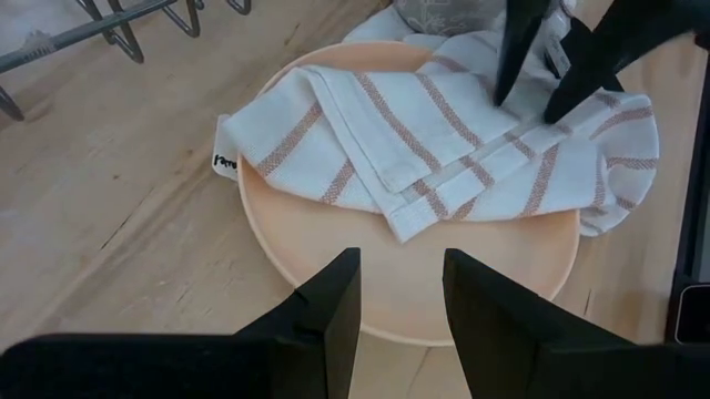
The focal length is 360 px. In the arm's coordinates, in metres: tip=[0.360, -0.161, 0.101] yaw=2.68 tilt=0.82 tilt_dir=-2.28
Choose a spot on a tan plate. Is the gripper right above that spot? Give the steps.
Tan plate: pixel (306, 231)
Going straight down, the gripper lands at: (331, 313)
Gap right in the image ≈ -0.018 m
Gap up in the image ≈ 0.041 m
Image right, in the arm's axes = (cos(yaw), sin(yaw)) = (cos(2.68), sin(2.68)) = (-0.895, 0.445)
Image up, in the arm's axes = (-sin(yaw), cos(yaw)) = (-0.445, -0.895)
Move = gap right × image right + gap up × image up = -0.018 × (-0.895, 0.445) + 0.041 × (-0.445, -0.895) = (-0.002, -0.045) m
New position = tip + move = (0.360, -0.161) + (-0.002, -0.045) = (0.358, -0.206) m
Distance to move = √((-0.002)² + (-0.045)²) = 0.045 m
Lined up (within 0.02 m)? 0.045 ≥ 0.02, so no
